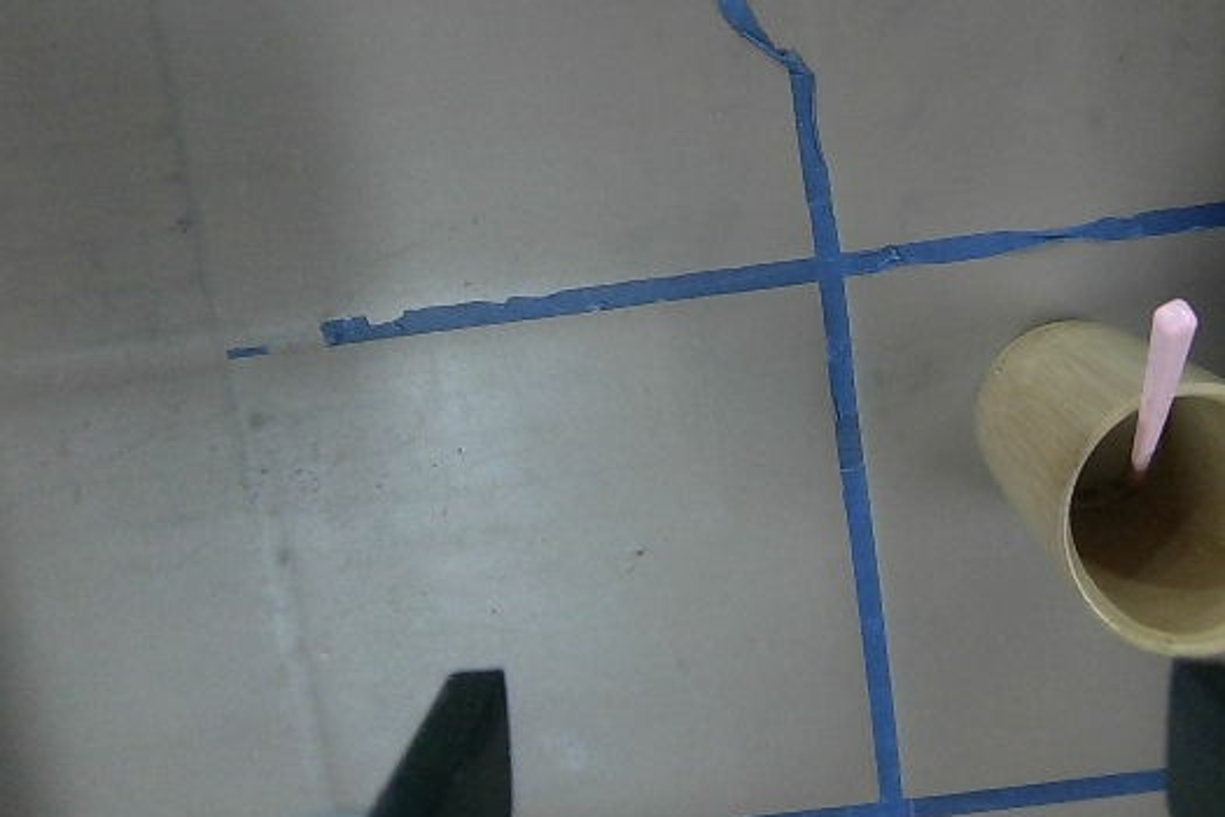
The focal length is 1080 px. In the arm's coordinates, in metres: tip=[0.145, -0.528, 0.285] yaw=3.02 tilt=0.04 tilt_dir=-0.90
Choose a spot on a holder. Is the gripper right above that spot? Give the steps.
Holder: pixel (1167, 486)
Spot straight below the gripper: (801, 395)
Error right in the image ≈ 0.139 m
Error up in the image ≈ -0.031 m
Image right, in the arm's axes = (cos(yaw), sin(yaw)) = (cos(3.02), sin(3.02)) = (-0.993, 0.121)
Image up, in the arm's axes = (-sin(yaw), cos(yaw)) = (-0.121, -0.993)
Move = error right * image right + error up * image up = 0.139 * (-0.993, 0.121) + (-0.031) * (-0.121, -0.993) = (-0.134, 0.048) m
Goal = tip + move = (0.145, -0.528) + (-0.134, 0.048) = (0.011, -0.480) m
Length of the move = sqrt((-0.134)^2 + 0.048^2) = 0.142 m
Lined up (within 0.02 m)? 0.142 >= 0.02, so no
